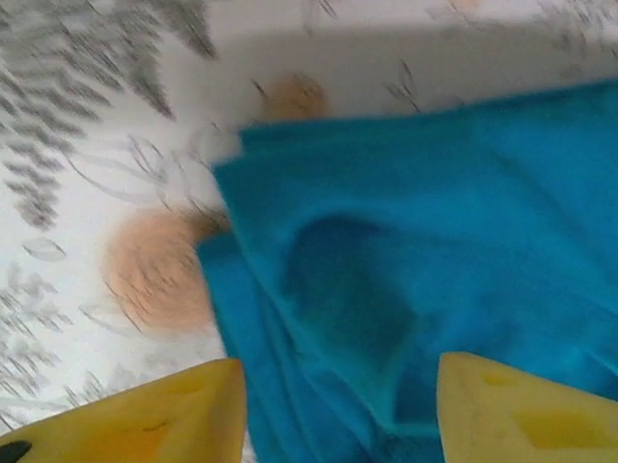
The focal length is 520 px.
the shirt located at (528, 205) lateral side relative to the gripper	right
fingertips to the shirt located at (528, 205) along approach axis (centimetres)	5.6
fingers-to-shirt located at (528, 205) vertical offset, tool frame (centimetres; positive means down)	-0.7
